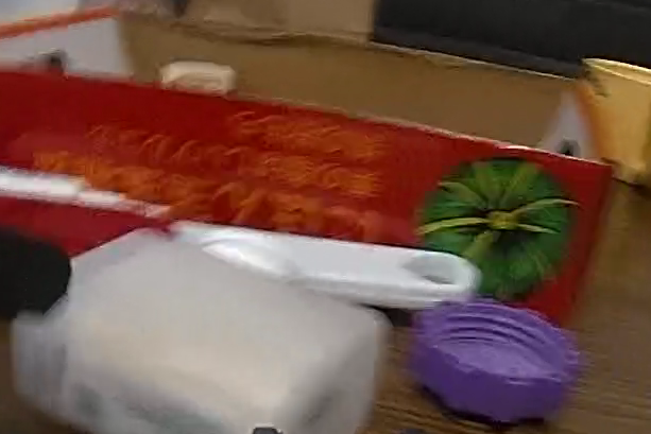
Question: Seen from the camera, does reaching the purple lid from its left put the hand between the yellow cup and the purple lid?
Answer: no

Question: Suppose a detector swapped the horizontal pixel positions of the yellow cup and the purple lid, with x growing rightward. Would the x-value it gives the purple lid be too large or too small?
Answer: too large

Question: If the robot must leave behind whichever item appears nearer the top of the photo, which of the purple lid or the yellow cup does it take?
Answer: the purple lid

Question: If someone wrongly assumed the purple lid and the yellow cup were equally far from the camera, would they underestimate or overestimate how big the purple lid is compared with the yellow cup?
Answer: overestimate

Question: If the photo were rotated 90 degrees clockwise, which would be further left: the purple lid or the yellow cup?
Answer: the purple lid

